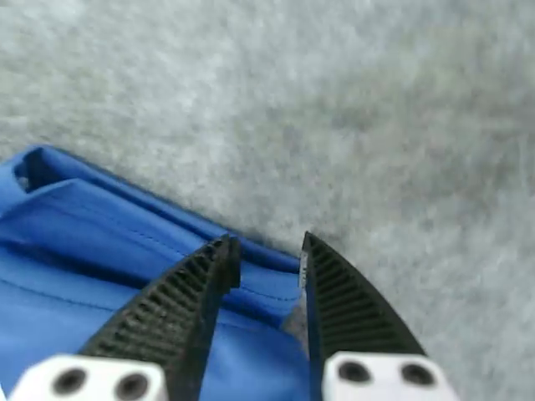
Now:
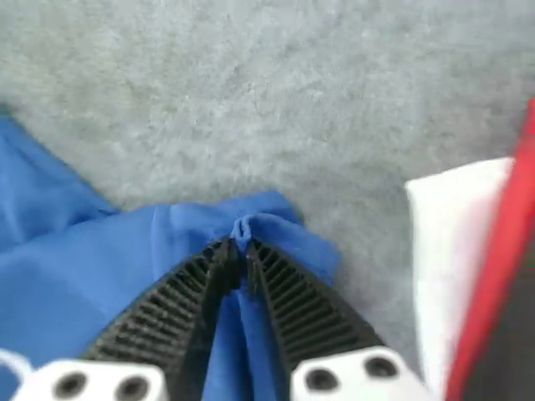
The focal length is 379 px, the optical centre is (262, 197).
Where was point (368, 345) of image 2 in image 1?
on the gripper
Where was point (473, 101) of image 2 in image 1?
out of view
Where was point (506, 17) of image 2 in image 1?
out of view
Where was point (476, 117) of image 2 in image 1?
out of view
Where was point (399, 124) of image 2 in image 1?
out of view
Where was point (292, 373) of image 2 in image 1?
on the gripper
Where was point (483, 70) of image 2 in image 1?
out of view
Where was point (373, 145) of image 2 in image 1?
out of view
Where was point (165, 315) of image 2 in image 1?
on the gripper
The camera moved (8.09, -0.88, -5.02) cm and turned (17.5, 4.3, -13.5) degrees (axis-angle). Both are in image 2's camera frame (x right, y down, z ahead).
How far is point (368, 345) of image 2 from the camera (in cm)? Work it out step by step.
Same point in image 1: it moves with the camera, so can't triangulate
Depth by eye ~ 8.4 cm
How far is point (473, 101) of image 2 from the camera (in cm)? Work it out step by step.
Same point in image 1: out of view, so can't triangulate
Depth by eye ~ 14.7 cm
